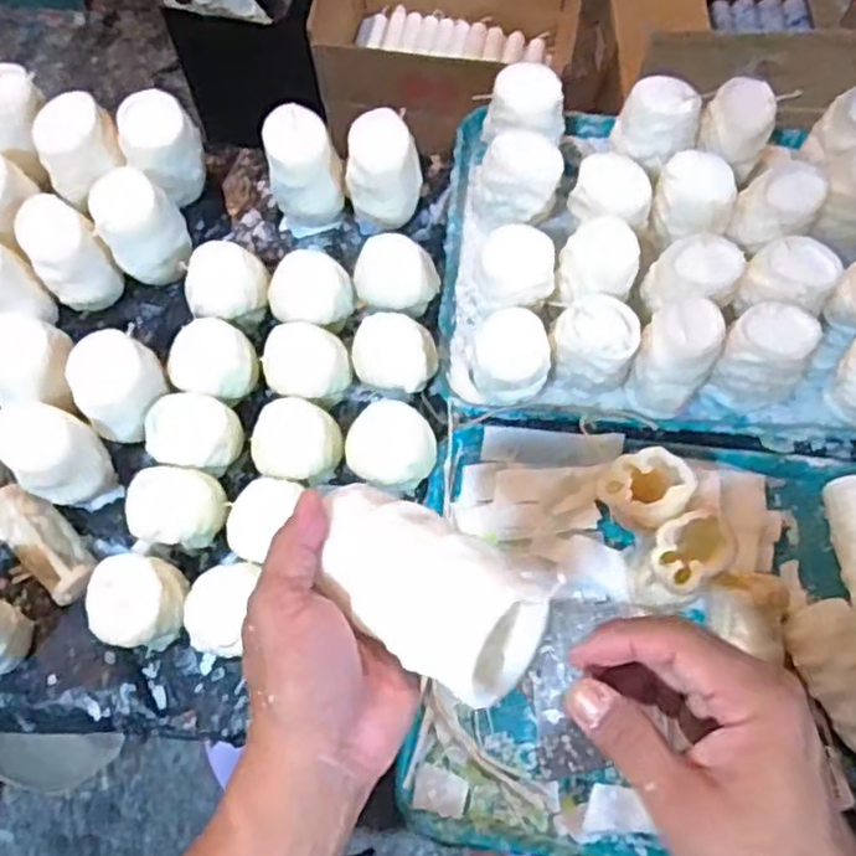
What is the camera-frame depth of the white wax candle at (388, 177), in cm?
76.0
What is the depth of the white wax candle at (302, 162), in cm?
76.6
